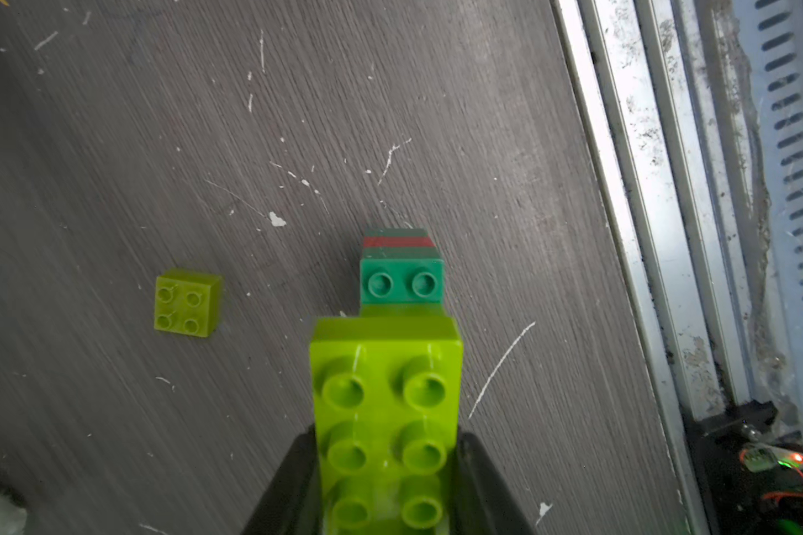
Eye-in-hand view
### If we only count the gripper's forward direction, how far is the green block @ (187, 290) from the fingertips in centimetres? Answer in JSON.
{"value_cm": 12}

### Do we move right or left to line up with the green block @ (187, 290)? Answer in JSON.
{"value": "left"}

